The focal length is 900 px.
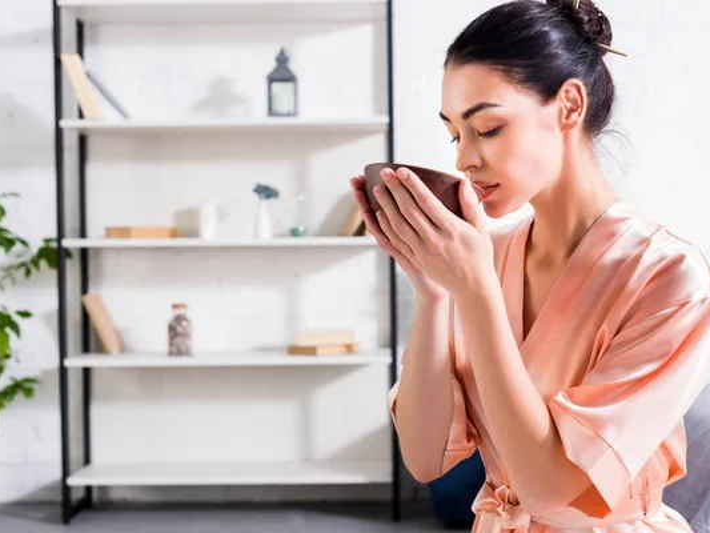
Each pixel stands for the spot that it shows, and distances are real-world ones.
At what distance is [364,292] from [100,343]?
1015 mm

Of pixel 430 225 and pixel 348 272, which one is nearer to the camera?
pixel 430 225

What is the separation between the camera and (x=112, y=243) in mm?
3065

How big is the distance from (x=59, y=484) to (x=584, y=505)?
2908 mm

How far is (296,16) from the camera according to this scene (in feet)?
10.8

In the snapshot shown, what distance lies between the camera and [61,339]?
10.1 ft

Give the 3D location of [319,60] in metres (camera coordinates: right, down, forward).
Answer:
(-0.13, -0.77, 3.38)

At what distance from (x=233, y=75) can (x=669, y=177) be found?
1675 mm

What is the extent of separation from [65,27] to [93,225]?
2.39 ft

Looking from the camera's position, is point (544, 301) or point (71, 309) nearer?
point (544, 301)

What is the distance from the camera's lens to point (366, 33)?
133 inches

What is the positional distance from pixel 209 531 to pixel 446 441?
2.14 m

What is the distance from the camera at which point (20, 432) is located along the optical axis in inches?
134

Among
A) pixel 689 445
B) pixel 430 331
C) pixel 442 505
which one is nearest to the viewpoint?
pixel 430 331

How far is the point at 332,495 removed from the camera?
3410mm

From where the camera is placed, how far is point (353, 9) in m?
3.19

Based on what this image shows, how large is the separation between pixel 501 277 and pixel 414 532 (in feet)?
6.67

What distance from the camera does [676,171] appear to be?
338cm

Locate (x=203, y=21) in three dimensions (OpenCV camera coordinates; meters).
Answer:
(-0.57, -0.91, 3.38)

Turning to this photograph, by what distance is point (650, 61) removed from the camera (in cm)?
336

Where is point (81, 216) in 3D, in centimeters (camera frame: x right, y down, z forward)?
(-103, -19, 339)

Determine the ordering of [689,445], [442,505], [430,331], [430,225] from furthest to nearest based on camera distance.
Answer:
[442,505]
[689,445]
[430,331]
[430,225]

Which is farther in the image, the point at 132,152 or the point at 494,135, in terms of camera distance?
the point at 132,152
